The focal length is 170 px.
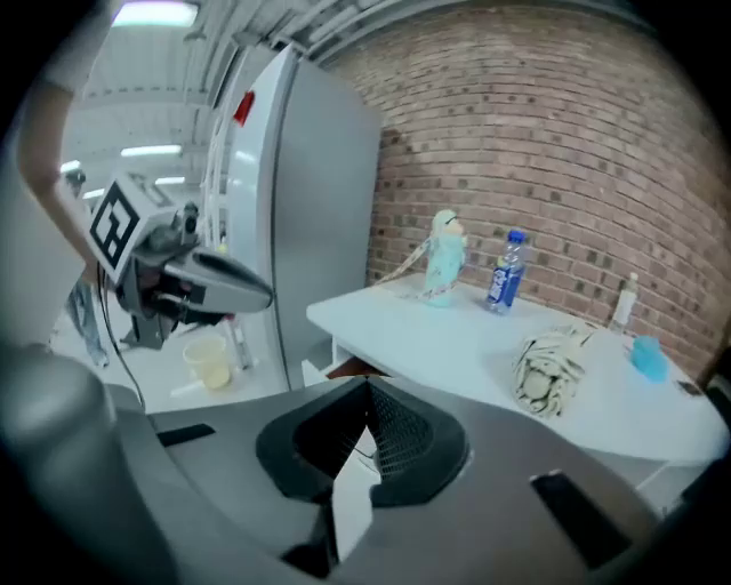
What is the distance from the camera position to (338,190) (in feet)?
1.982

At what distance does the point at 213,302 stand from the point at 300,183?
51.2 cm

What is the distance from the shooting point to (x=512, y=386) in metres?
0.162

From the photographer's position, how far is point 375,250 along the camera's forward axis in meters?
0.913

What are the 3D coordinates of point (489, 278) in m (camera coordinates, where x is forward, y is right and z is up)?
(0.597, 0.484, 0.059)

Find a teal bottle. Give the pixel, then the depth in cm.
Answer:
[444, 259], 35.5 cm

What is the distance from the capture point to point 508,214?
496 mm

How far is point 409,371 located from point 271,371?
24.99 inches

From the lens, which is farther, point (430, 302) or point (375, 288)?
point (375, 288)

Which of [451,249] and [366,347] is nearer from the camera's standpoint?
[366,347]

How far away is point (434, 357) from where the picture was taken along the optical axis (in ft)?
0.755

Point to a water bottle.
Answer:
[503, 273]

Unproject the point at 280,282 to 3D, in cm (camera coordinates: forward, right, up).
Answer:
(53.4, -28.3, 3.4)

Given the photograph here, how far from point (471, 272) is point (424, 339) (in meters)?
0.521

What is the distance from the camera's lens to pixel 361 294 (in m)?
0.442

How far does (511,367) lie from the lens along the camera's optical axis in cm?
20.4

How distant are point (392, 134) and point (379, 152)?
4.50 inches

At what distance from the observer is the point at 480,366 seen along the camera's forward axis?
0.210 meters

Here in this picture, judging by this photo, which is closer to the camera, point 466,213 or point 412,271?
point 466,213
